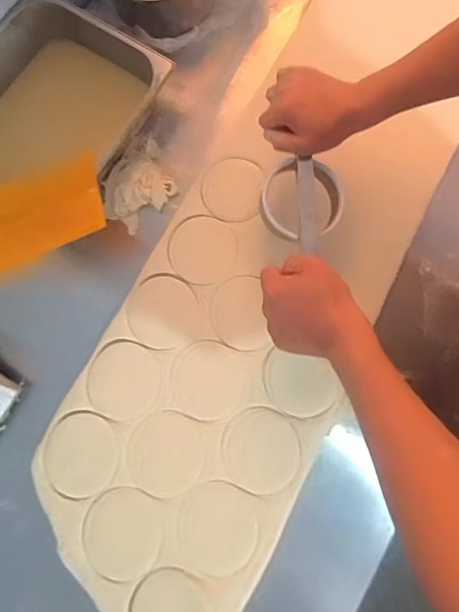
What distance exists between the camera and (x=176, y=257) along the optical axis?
0.67m

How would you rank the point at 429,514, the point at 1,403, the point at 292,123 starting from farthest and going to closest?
the point at 1,403 > the point at 292,123 > the point at 429,514

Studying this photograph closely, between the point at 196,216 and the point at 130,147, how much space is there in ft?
0.50

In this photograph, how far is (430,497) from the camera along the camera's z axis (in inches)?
15.11

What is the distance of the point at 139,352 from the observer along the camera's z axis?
674 mm

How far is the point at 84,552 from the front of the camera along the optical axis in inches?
26.04

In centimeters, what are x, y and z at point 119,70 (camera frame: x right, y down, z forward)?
(-17.9, -38.0, 66.1)

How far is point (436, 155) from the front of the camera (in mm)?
666

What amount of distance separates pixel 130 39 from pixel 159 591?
701 mm

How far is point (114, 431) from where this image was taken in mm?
675

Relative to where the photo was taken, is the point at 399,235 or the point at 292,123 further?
the point at 399,235

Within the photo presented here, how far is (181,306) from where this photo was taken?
0.67 metres

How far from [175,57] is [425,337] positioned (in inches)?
22.22

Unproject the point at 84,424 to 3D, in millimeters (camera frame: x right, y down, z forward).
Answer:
(-192, 138, 673)

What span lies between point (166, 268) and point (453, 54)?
448mm

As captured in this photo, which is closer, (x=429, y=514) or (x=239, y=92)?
(x=429, y=514)

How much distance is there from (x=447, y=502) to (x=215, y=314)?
0.36 meters

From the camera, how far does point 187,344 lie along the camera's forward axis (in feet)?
2.22

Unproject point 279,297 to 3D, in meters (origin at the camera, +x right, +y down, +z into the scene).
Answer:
(0.057, -0.019, 0.537)

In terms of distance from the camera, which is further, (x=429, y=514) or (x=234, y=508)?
(x=234, y=508)

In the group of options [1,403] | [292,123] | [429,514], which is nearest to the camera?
[429,514]

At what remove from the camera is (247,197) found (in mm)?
667

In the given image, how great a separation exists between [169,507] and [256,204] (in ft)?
1.32
